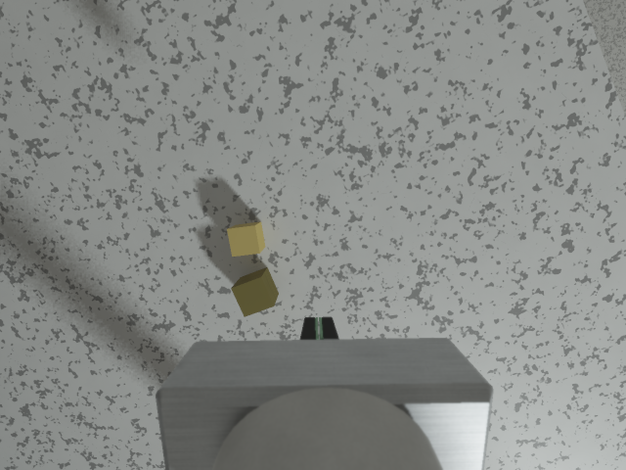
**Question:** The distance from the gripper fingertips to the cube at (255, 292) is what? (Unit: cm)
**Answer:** 11.4 cm away.

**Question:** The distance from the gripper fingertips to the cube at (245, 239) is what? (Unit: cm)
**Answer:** 12.7 cm away.

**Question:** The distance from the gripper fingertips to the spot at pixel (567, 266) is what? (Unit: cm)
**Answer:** 29.6 cm away.

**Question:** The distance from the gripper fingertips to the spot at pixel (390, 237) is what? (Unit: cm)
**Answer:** 15.3 cm away.

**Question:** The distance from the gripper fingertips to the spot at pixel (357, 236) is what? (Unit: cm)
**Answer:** 13.8 cm away.

